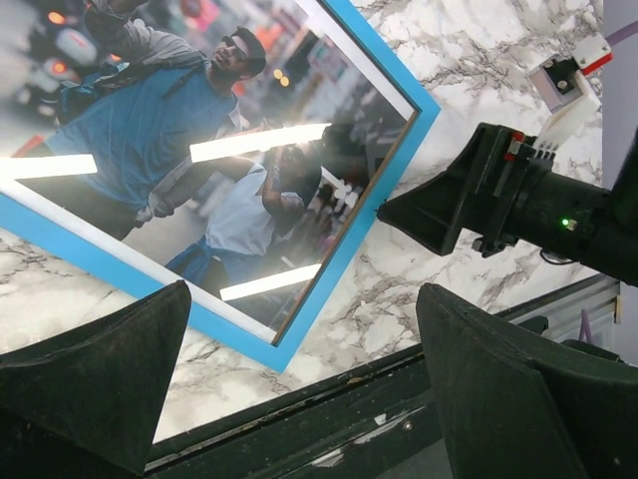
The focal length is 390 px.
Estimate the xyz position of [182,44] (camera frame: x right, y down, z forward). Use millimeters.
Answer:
(-114, -164, 317)

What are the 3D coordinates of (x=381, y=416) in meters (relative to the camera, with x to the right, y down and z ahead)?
(0.072, 0.209, 0.471)

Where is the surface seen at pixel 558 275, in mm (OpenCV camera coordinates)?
(375, 50, 612)

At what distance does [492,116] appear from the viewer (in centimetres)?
50.8

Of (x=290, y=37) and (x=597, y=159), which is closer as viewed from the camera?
(x=290, y=37)

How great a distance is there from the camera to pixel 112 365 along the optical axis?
0.093m

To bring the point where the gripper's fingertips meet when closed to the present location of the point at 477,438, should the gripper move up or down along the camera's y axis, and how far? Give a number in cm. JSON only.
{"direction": "down", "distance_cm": 2.9}

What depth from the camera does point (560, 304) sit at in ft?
2.039

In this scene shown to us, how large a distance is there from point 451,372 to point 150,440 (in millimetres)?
91

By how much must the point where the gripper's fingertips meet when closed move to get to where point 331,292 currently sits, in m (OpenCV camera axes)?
(0.016, 0.031, 0.251)

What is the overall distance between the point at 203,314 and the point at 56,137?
0.589ft

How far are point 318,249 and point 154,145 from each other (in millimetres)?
177

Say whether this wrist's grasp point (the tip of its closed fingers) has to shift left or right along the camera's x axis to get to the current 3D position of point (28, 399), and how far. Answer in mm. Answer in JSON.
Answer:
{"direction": "left", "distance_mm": 44}

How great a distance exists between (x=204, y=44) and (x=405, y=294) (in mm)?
334

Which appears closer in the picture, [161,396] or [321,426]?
[161,396]

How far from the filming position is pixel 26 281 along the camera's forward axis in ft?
0.962

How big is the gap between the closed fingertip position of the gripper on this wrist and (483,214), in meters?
0.214

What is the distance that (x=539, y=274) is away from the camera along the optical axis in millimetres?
588

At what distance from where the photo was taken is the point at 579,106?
277 millimetres

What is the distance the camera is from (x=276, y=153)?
0.363 meters

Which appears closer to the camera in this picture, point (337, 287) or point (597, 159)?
point (337, 287)

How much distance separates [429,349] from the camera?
13.3 centimetres

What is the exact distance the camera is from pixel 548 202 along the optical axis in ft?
0.922

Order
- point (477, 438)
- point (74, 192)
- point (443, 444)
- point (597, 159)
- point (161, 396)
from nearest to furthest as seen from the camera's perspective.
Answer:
1. point (477, 438)
2. point (161, 396)
3. point (74, 192)
4. point (443, 444)
5. point (597, 159)

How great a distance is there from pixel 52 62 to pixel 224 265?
19.9 cm

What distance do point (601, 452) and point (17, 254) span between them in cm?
35.6

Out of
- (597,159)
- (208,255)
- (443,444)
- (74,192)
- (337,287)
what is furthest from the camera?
(597,159)
